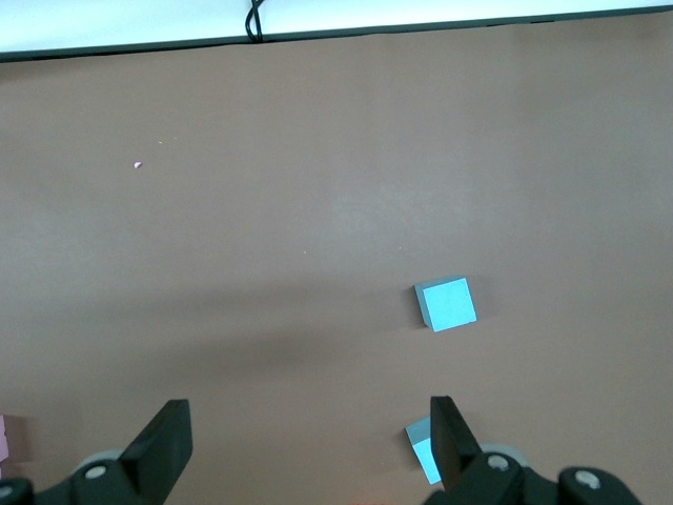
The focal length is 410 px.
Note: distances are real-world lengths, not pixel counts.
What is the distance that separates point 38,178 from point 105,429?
0.378 meters

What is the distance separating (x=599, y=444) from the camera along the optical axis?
0.594 meters

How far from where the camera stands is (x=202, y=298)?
58.7 cm

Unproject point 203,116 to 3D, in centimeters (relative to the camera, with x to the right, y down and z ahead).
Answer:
(-19.5, -19.9, 58.3)

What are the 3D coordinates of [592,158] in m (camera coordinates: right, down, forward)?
(0.371, -0.140, 0.589)

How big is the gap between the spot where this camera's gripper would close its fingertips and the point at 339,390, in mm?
448

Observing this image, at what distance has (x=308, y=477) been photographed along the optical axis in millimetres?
591

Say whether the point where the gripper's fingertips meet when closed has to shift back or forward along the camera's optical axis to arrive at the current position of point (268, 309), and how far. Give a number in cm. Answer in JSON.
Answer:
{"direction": "forward", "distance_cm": 42.4}

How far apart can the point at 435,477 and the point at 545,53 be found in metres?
0.615

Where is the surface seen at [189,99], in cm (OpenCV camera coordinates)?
(-21.5, -22.3, 58.3)

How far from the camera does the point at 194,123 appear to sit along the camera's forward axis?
583mm

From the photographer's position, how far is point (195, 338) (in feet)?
1.926

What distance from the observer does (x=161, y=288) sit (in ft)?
1.922

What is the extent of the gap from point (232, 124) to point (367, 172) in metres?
0.205

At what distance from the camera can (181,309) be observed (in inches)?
23.09

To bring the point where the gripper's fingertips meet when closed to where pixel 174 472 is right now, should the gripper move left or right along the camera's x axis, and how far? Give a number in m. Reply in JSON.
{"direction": "left", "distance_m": 0.043}

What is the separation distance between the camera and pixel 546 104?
23.13 inches

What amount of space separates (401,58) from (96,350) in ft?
2.009

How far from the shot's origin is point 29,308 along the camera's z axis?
0.584 metres

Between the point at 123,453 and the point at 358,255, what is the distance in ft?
1.590

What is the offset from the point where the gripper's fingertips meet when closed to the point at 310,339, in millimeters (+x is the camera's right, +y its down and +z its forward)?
(-30, 63, 425)

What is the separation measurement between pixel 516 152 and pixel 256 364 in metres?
0.488
